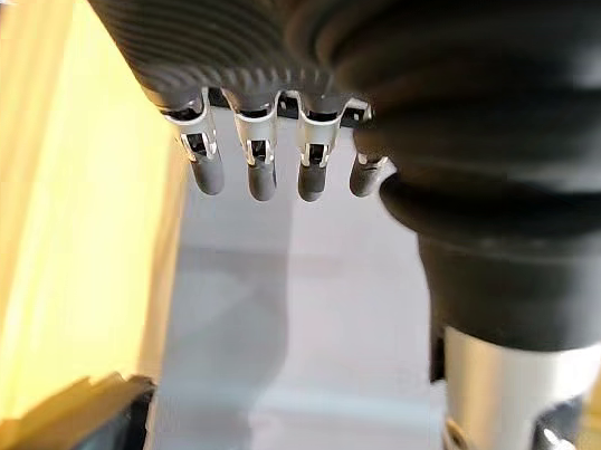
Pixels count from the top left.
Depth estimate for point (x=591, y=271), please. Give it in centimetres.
6.5 cm
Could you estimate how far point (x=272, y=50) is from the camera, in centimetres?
7.8 cm
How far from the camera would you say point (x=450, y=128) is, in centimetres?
5.7 cm
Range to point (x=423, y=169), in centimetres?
6.6 cm
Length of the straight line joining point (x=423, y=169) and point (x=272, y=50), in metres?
0.043 m
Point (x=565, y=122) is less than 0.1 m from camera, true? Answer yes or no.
yes
